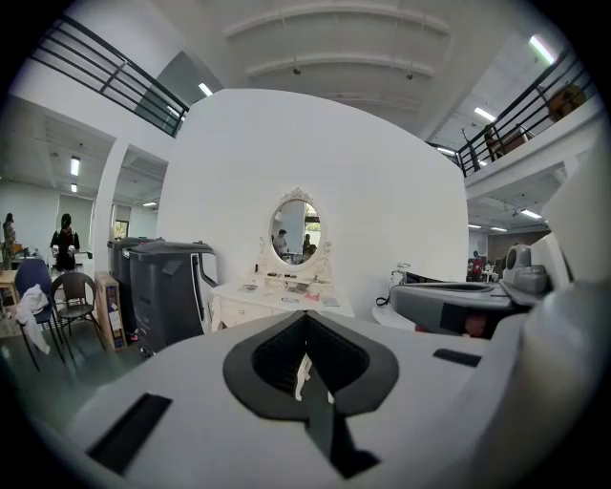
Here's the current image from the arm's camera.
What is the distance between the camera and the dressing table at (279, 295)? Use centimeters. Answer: 96.6 centimeters
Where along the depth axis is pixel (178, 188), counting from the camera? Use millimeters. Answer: 1528 millimeters
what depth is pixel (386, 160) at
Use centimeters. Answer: 109.4 centimeters
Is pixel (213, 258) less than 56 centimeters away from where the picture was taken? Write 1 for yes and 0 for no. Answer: 0
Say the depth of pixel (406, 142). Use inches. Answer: 42.0 inches
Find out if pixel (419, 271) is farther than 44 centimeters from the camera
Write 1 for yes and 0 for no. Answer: 1
